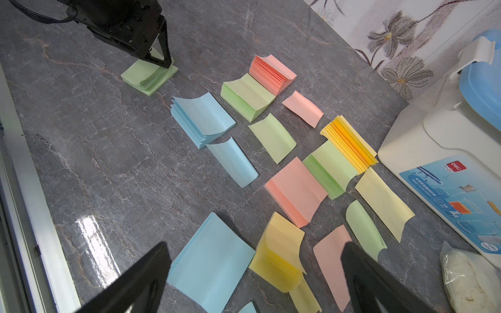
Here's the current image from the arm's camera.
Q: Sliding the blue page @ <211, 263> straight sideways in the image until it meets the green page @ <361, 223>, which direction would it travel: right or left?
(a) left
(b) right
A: b
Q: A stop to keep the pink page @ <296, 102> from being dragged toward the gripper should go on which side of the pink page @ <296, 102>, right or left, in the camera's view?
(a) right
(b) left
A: b
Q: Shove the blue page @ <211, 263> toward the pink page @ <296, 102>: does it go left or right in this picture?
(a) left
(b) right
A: b
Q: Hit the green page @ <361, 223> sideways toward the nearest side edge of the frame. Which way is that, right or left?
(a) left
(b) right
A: b
